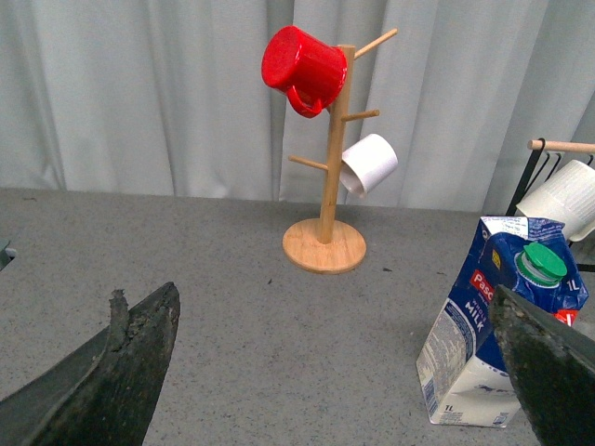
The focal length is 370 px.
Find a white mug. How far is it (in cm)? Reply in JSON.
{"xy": [564, 199], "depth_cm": 50.0}
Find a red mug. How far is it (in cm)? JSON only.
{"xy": [307, 69], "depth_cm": 37.5}
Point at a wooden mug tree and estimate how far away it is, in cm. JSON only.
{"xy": [323, 245], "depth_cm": 56.4}
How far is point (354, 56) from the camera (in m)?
0.42
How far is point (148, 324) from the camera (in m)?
0.08
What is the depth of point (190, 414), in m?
0.35
